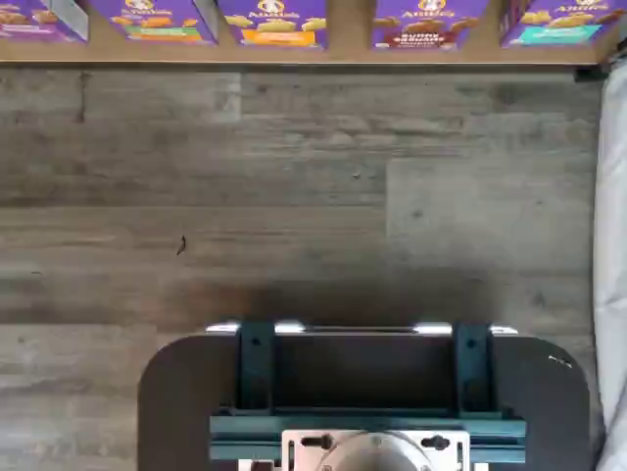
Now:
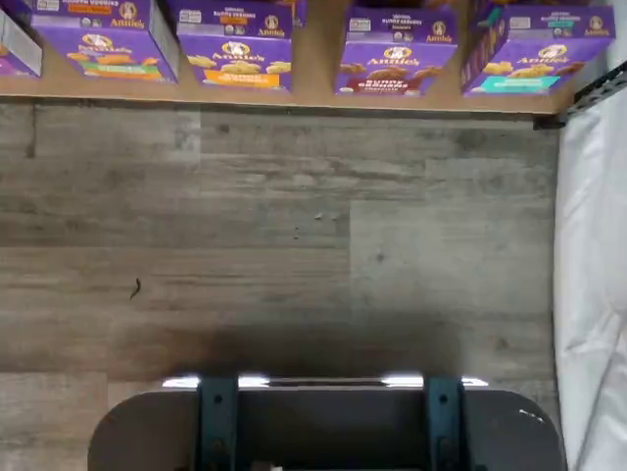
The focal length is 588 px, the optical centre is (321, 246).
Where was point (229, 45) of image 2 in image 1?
[265, 3]
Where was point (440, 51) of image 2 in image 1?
[474, 2]
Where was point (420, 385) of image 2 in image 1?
[449, 331]
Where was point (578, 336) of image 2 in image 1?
[617, 291]
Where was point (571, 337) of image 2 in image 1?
[610, 292]
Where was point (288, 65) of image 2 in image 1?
[323, 21]
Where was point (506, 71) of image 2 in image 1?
[544, 20]
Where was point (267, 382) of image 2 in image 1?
[304, 329]
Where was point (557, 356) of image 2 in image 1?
[595, 312]
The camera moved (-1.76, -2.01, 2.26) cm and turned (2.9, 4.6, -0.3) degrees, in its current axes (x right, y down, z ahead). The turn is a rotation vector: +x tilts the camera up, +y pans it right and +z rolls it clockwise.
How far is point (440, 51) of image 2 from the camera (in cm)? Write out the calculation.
In image 1: (474, 2)
Lens distortion: small
Without the rotation = (474, 2) rotated by (-2.9, -4.6, 0.3) degrees = (423, 41)
Disparity in x = 423 − 440 = -17 px
Pixels from centre = 423 − 321 = 102 px
Depth = (focal length × move right − pixels from centre × move ahead) ÷ disparity = (588 × (-1.76) − 102 × 2.26) ÷ (-17) = (-1034.88 − 230.52) ÷ (-17) = -1265.4 ÷ (-17) = 74.4 cm
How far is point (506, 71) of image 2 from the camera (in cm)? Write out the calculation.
In image 1: (544, 20)
Lens distortion: small
Without the rotation = (544, 20) rotated by (-2.9, -4.6, 0.3) degrees = (489, 60)
Disparity in x = 489 − 506 = -17 px
Pixels from centre = 489 − 321 = 168 px
Depth = (focal length × move right − pixels from centre × move ahead) ÷ disparity = (588 × (-1.76) − 168 × 2.26) ÷ (-17) = (-1034.88 − 379.68) ÷ (-17) = -1414.56 ÷ (-17) = 83.2 cm
